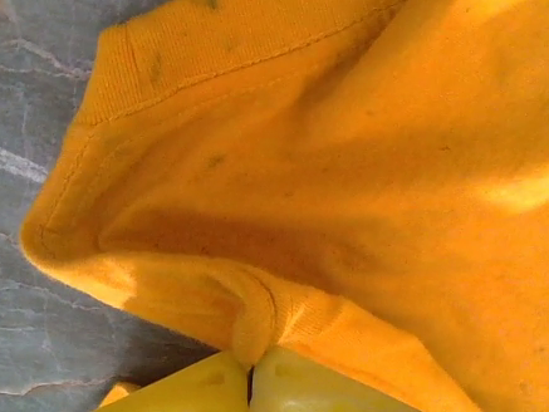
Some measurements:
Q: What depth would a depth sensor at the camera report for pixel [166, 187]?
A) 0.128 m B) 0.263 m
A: A
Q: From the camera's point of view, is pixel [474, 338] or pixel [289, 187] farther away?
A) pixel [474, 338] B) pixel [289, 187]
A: A
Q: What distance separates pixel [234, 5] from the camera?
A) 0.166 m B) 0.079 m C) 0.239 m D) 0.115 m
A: D
